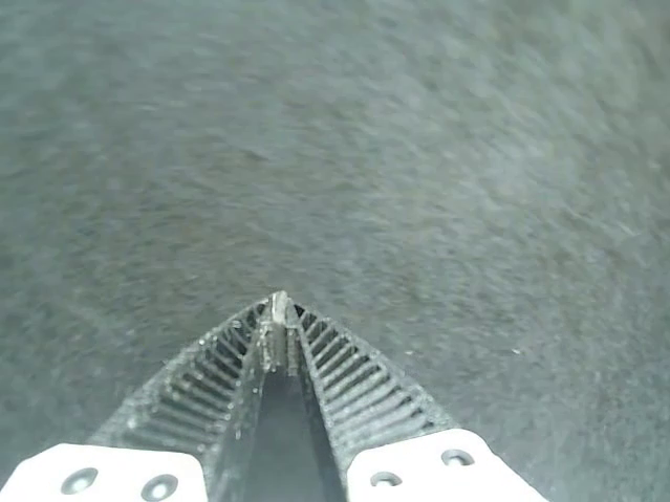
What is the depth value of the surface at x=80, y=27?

12.3 cm

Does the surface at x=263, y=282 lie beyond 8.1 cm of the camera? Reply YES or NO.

YES

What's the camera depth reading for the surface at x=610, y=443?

14.3 cm

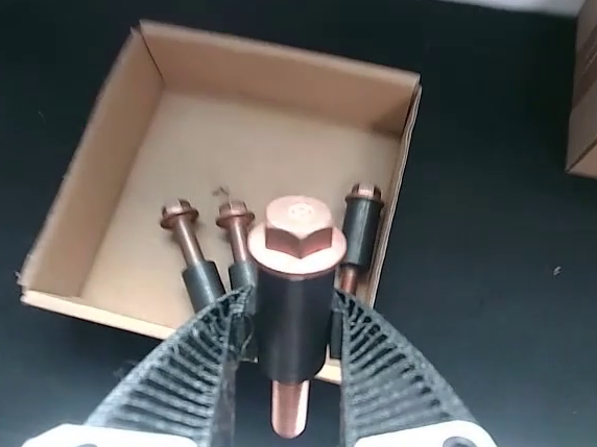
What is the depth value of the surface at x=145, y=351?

24.5 cm

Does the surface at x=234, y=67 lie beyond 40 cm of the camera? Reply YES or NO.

NO

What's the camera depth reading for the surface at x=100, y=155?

25.1 cm

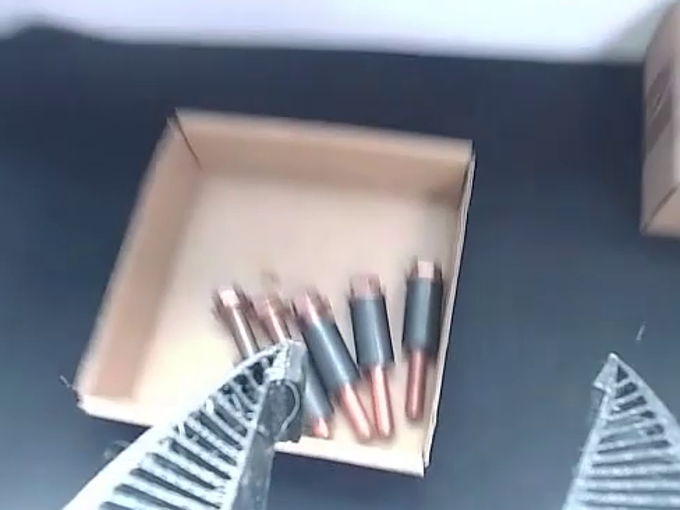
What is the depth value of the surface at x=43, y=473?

32.1 cm

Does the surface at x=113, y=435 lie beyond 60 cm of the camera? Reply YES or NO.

NO

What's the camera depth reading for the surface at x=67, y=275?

36.1 cm

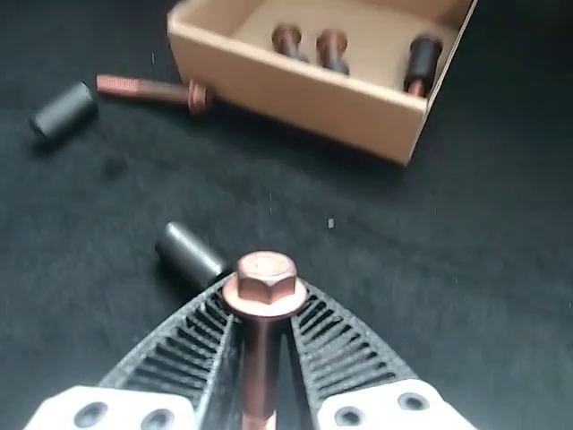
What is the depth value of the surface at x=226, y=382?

9.5 cm

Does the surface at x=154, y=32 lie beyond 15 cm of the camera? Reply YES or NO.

YES

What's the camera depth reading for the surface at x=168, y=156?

23.3 cm

